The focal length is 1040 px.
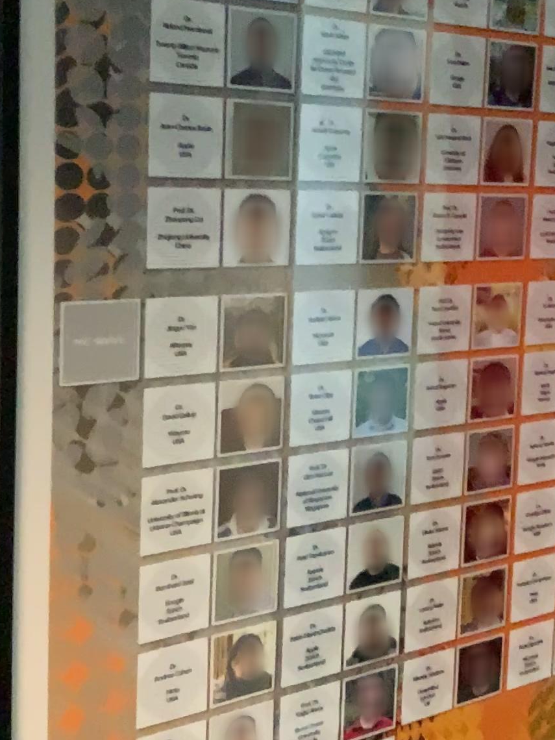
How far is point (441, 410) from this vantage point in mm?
1102

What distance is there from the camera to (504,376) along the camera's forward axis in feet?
3.74

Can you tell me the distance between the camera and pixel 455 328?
1092mm

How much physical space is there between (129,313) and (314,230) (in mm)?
199

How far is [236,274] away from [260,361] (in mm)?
88

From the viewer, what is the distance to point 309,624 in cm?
106

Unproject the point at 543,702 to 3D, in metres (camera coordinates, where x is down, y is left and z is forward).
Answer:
(0.39, -0.31, 1.27)

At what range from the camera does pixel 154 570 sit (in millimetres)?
956

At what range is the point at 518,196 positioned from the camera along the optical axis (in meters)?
1.10

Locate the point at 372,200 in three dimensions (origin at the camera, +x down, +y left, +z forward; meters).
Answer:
(-0.16, -0.09, 1.01)

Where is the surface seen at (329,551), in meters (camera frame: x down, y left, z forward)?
(0.18, -0.05, 1.06)

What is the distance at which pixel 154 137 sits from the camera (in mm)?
876

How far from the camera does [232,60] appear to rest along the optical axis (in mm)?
900

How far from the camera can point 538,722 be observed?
1.27 meters

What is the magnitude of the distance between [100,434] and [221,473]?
0.13 metres
